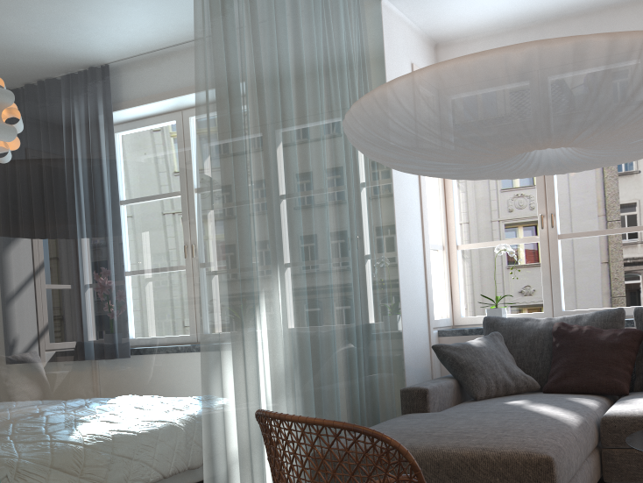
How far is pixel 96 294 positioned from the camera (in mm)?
2367

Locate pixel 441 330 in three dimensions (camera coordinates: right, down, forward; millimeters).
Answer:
(797, 589, 5072)

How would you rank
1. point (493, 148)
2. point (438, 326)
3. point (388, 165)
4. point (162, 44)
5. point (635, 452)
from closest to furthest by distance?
point (493, 148)
point (162, 44)
point (388, 165)
point (635, 452)
point (438, 326)

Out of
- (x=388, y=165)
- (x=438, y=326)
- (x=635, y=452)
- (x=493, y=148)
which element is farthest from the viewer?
(x=438, y=326)

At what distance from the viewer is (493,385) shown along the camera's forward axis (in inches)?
162

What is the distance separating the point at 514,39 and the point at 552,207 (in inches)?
45.4

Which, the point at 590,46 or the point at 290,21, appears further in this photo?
the point at 290,21

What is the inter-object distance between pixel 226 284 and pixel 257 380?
1.38 ft

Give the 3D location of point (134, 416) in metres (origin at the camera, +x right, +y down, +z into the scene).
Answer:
(-0.60, 0.56, 2.44)

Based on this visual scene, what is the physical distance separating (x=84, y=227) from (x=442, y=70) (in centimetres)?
115

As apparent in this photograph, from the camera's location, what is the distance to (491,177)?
3.12 metres

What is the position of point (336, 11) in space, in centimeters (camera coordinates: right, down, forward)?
(8, -118, 415)

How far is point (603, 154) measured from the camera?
2817 millimetres

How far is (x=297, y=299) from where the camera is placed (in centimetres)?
346

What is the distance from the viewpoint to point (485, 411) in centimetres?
357

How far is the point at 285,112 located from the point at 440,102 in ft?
4.24

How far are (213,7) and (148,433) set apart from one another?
1.65 m

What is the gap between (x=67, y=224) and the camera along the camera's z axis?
90.5 inches

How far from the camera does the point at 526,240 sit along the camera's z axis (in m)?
5.18

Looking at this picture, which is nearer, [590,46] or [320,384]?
[590,46]

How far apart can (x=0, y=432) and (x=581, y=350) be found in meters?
3.14

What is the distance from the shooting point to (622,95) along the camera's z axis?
7.38 feet

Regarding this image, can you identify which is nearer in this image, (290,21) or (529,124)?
(529,124)
